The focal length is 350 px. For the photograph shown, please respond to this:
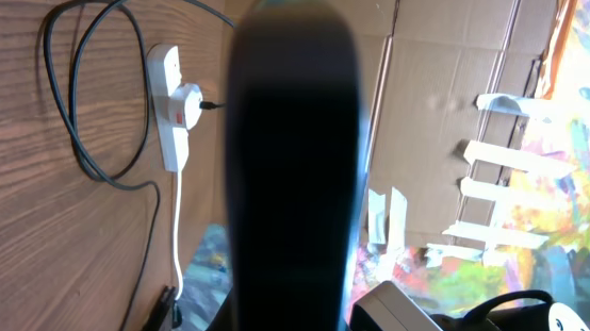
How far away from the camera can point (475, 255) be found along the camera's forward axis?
3.683 ft

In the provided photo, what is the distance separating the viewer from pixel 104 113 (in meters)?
0.35

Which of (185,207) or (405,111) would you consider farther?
(405,111)

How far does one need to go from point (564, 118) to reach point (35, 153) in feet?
3.94

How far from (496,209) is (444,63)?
48.2 centimetres

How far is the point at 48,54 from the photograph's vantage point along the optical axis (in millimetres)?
243

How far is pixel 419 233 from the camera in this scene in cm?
109.4

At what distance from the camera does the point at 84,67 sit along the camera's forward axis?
12.03 inches

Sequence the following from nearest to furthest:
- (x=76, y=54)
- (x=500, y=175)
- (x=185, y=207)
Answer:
1. (x=76, y=54)
2. (x=185, y=207)
3. (x=500, y=175)

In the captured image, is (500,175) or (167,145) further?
(500,175)

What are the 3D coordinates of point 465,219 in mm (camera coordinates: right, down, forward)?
(526, 167, 1080)

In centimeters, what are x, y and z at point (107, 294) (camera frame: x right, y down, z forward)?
(-22.3, 15.2, 40.4)

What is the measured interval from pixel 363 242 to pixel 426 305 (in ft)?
1.09

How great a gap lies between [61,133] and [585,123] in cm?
123.2

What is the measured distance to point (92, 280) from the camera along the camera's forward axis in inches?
14.42

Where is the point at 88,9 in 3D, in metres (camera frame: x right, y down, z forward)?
(-0.186, -0.141, 0.300)

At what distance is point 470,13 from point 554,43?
0.24m

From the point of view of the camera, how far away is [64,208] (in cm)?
30.1

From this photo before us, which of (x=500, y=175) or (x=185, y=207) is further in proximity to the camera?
(x=500, y=175)

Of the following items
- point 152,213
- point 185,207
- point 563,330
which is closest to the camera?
point 563,330

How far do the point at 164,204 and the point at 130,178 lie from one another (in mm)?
149

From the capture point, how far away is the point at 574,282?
1162 mm

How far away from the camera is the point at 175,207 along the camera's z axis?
2.061ft
